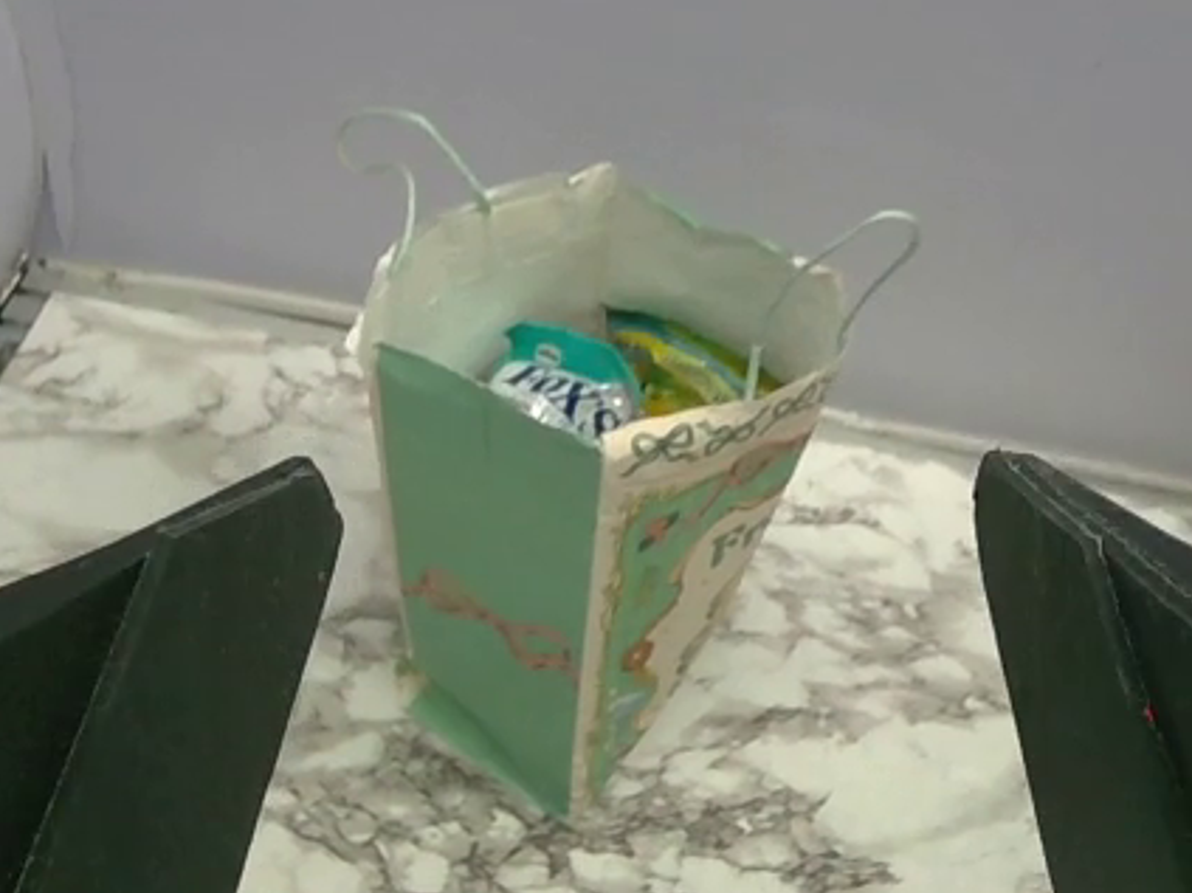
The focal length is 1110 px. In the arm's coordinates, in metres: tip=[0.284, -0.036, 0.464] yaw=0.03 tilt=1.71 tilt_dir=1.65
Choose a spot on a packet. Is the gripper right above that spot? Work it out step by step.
Packet: at (562, 376)
Going straight down, the gripper lands: below the picture
Offset right in the picture ≈ 0.023 m
Offset up in the picture ≈ 0.315 m
Picture right, in the arm's axes = (cos(yaw), sin(yaw)) = (cos(0.03), sin(0.03)) = (1.000, 0.030)
Picture up, in the arm's axes = (-sin(yaw), cos(yaw)) = (-0.030, 1.000)
Move = offset right × picture right + offset up × picture up = 0.023 × (1.000, 0.030) + 0.315 × (-0.030, 1.000) = (0.014, 0.316) m
Goal = tip + move = (0.284, -0.036) + (0.014, 0.316) = (0.298, 0.280) m
Distance to move = √(0.014² + 0.316²) = 0.316 m
Lined up (within 0.02 m)? 0.316 ≥ 0.02, so no
